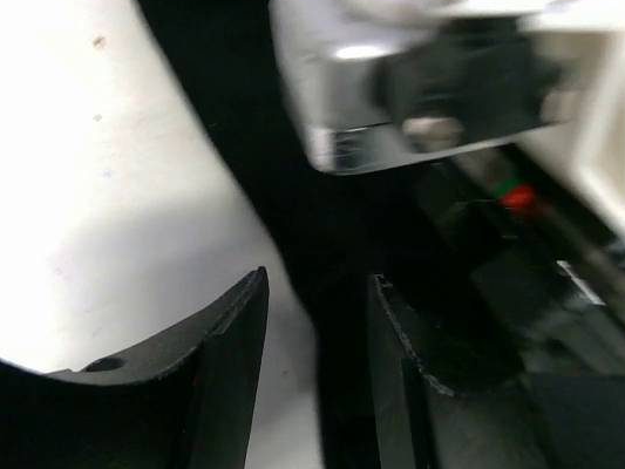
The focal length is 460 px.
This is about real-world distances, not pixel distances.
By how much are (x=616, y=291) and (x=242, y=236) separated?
4.54 inches

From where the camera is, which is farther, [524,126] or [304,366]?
[304,366]

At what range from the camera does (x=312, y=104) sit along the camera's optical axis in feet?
0.24

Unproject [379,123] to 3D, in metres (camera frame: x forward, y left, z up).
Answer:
(0.073, -0.011, 0.018)

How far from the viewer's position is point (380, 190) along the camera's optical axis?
185 mm

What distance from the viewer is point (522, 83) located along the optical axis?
63 millimetres

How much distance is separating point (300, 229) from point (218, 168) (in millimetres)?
37

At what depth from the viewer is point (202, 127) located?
6.17 inches

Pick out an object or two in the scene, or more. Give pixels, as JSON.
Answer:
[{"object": "dark band", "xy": [279, 179]}]

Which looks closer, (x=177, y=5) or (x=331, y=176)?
(x=177, y=5)

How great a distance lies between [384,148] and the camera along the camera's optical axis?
0.253ft

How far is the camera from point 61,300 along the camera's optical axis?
0.449ft

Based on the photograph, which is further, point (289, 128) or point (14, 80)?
point (289, 128)

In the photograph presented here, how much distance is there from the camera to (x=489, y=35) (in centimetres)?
5.9

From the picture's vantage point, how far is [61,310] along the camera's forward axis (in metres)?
0.14

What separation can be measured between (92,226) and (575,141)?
0.424 ft

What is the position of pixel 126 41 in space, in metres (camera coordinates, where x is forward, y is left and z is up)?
(0.146, 0.059, 0.061)

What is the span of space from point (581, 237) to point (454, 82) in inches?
1.99
